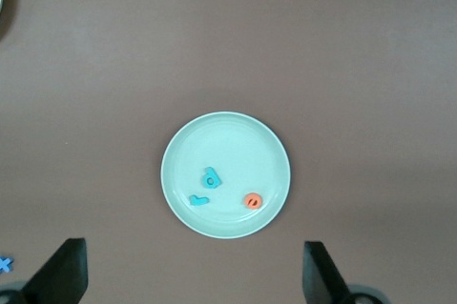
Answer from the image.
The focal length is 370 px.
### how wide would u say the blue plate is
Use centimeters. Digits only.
19.8

